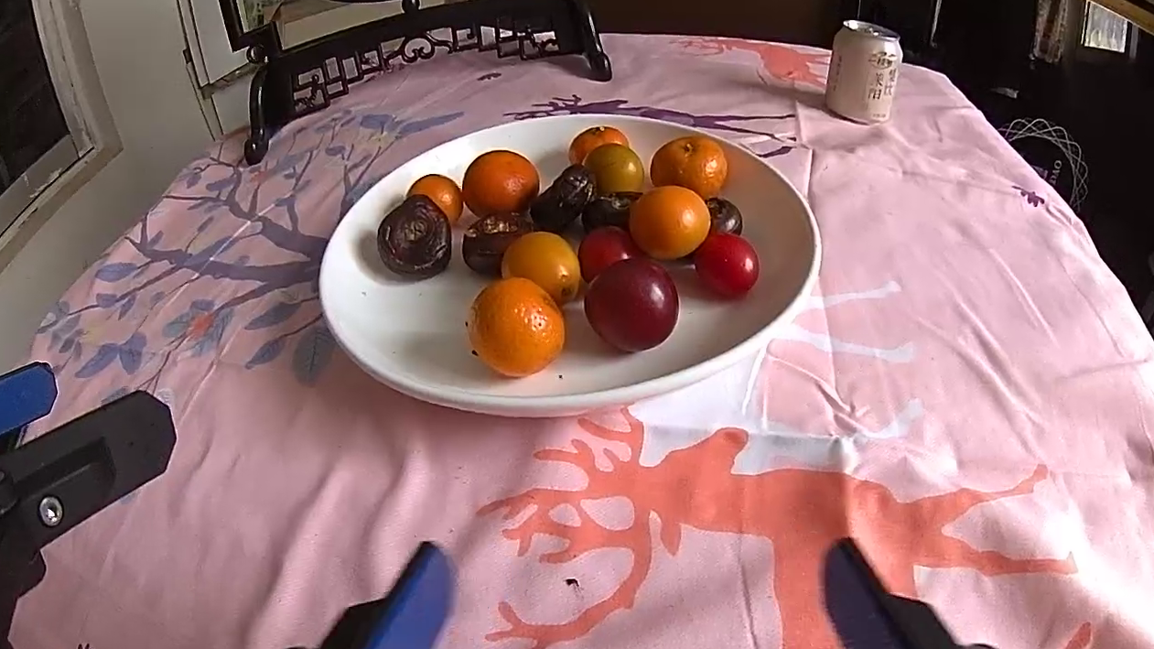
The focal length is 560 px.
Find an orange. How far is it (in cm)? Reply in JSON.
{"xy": [513, 328], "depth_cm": 21.2}
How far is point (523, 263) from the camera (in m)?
0.240
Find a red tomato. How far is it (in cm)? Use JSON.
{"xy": [727, 265], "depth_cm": 25.2}
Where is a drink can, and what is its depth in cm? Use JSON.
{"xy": [865, 51], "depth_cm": 38.9}
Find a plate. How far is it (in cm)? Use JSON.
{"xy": [397, 328], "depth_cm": 25.1}
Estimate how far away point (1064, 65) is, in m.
1.534
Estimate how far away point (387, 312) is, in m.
0.258
